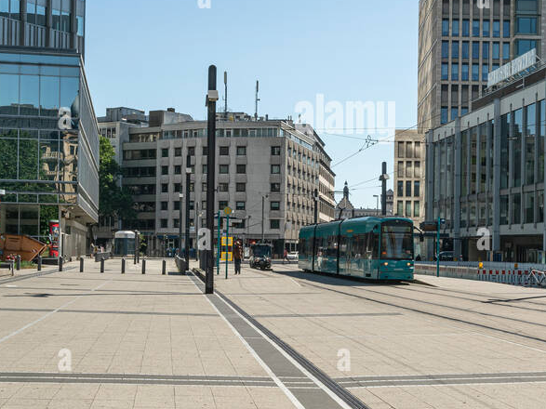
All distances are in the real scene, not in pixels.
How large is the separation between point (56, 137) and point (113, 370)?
174 feet

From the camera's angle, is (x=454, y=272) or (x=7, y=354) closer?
(x=7, y=354)

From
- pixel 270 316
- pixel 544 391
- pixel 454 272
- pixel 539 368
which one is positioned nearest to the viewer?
pixel 544 391

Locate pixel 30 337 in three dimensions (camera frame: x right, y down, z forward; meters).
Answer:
(-4.09, 2.25, 16.24)

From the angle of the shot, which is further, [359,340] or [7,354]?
[359,340]

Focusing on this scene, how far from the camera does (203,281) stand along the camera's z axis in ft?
137

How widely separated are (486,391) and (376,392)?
4.23 ft

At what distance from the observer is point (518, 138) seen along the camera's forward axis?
231 ft

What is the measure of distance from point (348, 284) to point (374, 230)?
2.73 m

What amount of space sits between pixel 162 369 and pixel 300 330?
250 inches

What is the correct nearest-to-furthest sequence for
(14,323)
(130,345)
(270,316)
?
(130,345) → (14,323) → (270,316)

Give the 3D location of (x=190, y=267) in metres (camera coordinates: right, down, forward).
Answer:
(-5.67, 4.32, 65.15)

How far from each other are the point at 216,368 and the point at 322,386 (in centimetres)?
207

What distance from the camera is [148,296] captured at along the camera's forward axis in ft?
96.5

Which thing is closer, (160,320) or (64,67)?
(160,320)

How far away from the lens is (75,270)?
175ft

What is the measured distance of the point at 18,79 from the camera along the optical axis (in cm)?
6288

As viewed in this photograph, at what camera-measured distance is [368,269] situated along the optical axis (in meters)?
42.6

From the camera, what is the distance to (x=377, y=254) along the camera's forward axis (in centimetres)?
4150

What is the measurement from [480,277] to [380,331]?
119 ft

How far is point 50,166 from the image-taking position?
63.1 metres

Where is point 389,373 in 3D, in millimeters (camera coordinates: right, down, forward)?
(1546, 2233, 12318)

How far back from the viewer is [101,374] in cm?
1193
